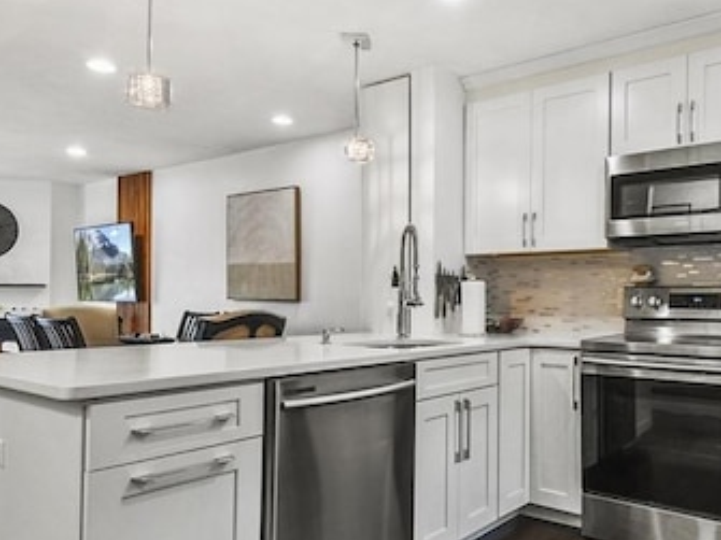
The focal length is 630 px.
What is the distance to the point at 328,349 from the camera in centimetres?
251

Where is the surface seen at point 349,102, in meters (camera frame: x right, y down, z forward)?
(-0.04, -1.19, 4.66)

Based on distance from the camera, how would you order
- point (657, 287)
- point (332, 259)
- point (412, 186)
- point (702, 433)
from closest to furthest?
1. point (702, 433)
2. point (657, 287)
3. point (412, 186)
4. point (332, 259)

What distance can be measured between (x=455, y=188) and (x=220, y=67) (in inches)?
63.1

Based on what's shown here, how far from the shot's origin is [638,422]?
8.67 ft

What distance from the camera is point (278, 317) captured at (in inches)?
221

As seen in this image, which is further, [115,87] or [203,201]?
[203,201]

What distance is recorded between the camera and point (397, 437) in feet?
7.76

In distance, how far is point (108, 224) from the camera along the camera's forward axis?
8127mm

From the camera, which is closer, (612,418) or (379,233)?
(612,418)

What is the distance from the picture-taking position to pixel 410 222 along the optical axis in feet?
12.4

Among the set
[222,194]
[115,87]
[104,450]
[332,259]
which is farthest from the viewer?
[222,194]

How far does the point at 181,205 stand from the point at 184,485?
18.7 ft

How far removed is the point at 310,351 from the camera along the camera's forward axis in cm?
239

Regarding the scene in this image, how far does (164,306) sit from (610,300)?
5250 millimetres

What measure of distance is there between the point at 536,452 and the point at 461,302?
38.1 inches

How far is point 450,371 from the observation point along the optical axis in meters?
2.67

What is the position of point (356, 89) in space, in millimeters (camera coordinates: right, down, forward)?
(2, -1171, 4261)

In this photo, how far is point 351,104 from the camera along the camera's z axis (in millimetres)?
4718

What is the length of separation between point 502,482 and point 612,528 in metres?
0.54

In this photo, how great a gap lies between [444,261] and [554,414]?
1118 mm

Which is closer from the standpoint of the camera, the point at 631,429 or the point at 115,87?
the point at 631,429

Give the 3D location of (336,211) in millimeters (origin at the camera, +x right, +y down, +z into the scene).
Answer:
(-162, -482, 5506)
